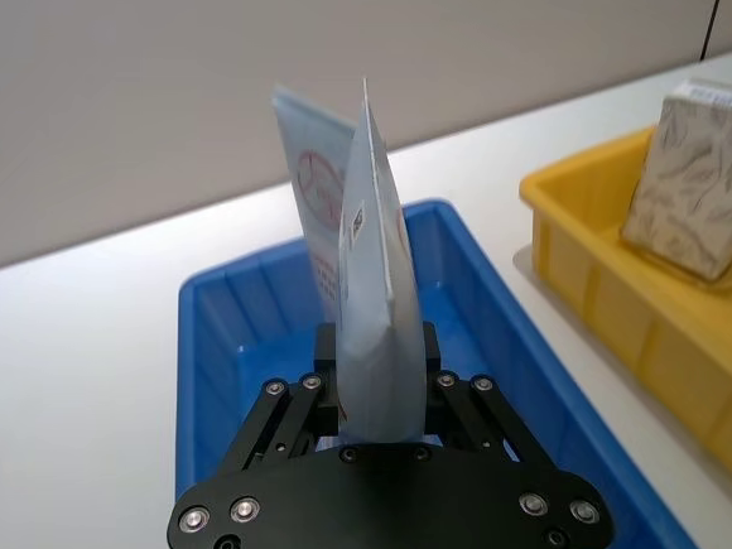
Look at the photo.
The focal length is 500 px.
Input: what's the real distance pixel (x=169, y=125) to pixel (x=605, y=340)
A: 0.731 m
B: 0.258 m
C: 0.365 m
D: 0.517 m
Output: C
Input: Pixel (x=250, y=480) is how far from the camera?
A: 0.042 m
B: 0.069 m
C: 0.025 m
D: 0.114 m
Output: D
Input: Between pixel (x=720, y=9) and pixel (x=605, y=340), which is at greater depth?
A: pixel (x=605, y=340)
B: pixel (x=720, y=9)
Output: B
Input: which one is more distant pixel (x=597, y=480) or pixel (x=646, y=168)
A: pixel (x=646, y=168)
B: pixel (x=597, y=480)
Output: A
